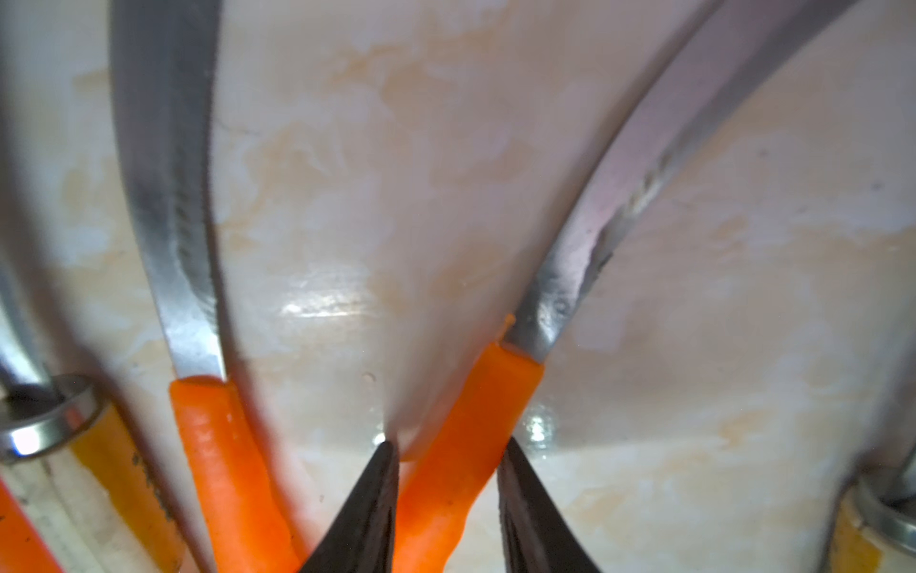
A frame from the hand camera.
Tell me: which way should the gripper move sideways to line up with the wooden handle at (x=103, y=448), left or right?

Left.

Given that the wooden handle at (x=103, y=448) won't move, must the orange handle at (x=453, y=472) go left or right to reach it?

Left.

